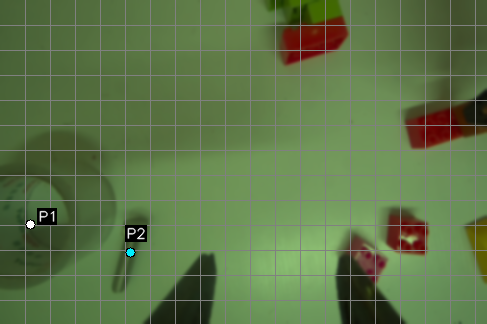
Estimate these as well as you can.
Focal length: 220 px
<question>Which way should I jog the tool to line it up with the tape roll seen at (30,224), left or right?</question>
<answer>From the hand's current position, the tape roll seen at (30,224) is to the left.</answer>
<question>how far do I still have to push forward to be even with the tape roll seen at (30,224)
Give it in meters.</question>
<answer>In the pointing direction, the distance still to close between the jaws and the tape roll seen at (30,224) is 0.10m.</answer>
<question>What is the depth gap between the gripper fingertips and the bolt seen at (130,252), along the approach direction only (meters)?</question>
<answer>Along the gripper's pointing direction, the bolt seen at (130,252) lies ahead of the fingertips by 0.08m.</answer>
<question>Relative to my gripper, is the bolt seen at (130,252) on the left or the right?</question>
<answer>The side of the gripper that the bolt seen at (130,252) is on is the left.</answer>
